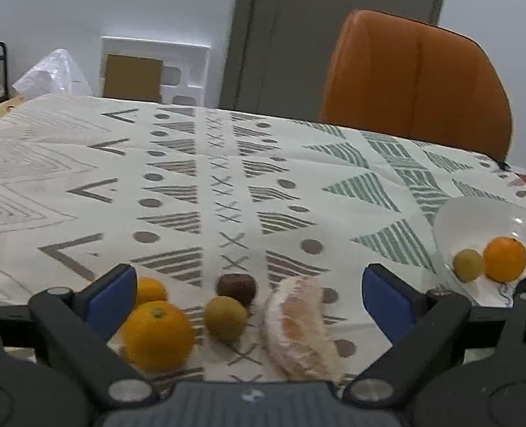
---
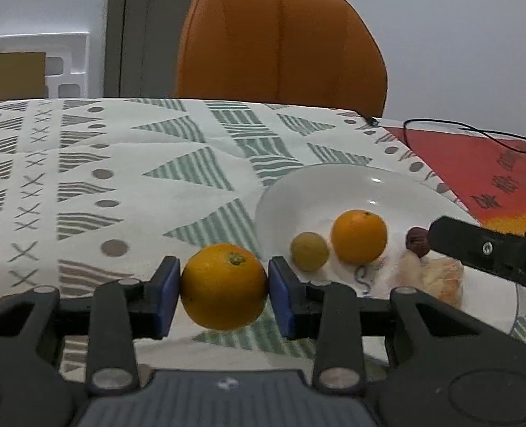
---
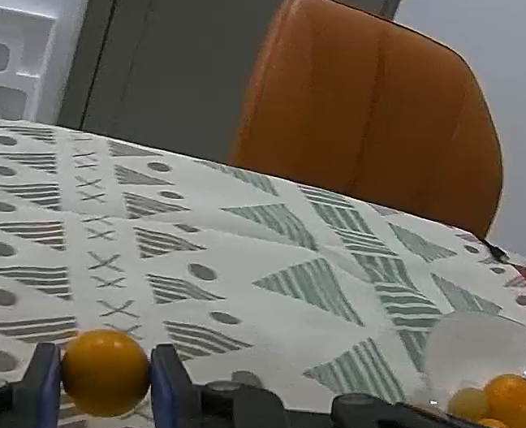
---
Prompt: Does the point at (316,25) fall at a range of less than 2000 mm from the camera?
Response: yes

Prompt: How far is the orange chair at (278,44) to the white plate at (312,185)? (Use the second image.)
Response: Somewhere around 534 mm.

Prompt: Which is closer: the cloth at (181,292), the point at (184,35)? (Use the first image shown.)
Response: Pretty sure it's the cloth at (181,292).

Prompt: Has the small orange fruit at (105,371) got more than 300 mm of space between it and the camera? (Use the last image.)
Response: no

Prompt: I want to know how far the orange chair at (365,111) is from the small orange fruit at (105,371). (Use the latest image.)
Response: About 771 mm, straight-line.

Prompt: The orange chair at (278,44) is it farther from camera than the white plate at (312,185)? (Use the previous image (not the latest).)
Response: yes

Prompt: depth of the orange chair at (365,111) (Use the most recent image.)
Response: Its depth is about 855 mm.

